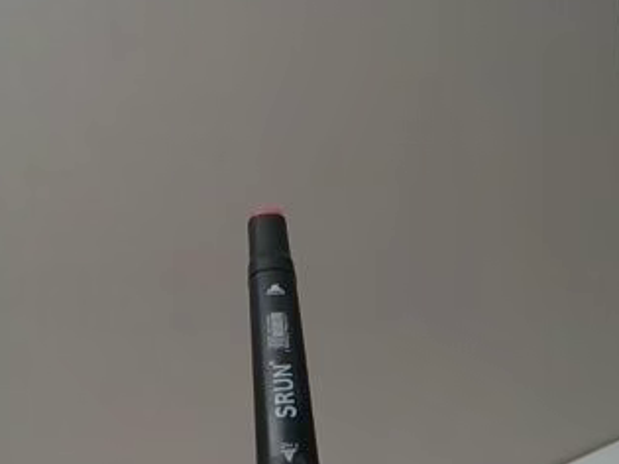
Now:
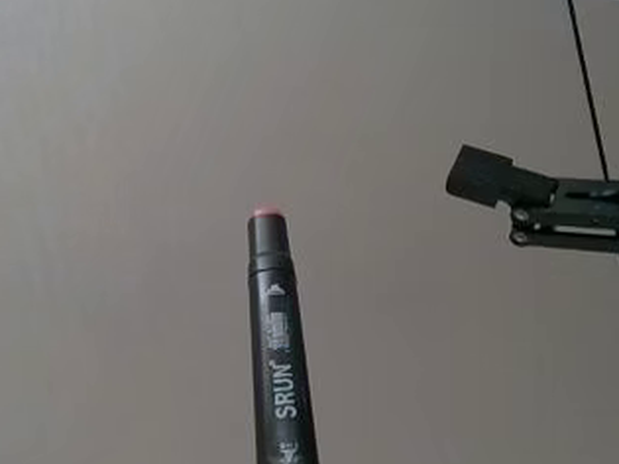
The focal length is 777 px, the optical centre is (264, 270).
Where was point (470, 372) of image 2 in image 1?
[448, 128]
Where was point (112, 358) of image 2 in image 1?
[56, 101]
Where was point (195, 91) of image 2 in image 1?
out of view
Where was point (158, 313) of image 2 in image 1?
[105, 51]
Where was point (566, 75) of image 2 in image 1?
out of view
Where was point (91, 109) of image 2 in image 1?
out of view
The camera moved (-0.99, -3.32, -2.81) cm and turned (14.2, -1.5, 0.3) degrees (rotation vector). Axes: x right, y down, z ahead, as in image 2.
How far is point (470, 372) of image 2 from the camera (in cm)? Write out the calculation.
Same point in image 1: (448, 128)
Lens distortion: small
Without the rotation = (448, 128) rotated by (-14.2, 1.5, -0.3) degrees = (467, 321)
Disparity in y = 321 - 372 = -51 px
Pixels from centre = 321 - 270 = 51 px
Depth = (focal length * move down - pixels from centre * move ahead) / disparity = (777 * (-3.32) - 51 * (-2.81)) / (-51) = (-2579.64 - (-143.31)) / (-51) = -2436.33 / (-51) = 47.8 cm
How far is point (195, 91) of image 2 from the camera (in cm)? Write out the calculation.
Same point in image 1: out of view, so can't triangulate
Estimated depth ≈ 42.8 cm
